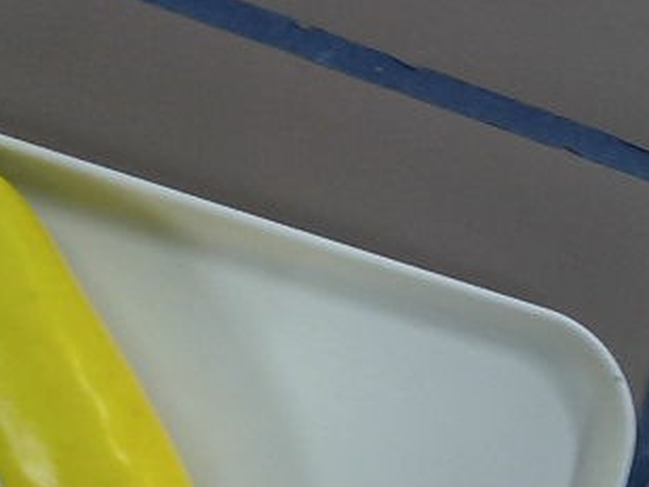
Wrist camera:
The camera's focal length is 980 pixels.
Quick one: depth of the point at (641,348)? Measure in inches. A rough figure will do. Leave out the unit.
11

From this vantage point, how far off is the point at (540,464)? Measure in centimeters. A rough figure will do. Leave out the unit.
26

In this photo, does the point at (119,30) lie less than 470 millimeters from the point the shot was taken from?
yes

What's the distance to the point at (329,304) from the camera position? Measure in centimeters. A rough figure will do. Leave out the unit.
26

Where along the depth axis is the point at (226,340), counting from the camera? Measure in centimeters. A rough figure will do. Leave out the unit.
26

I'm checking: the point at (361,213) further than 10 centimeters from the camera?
yes

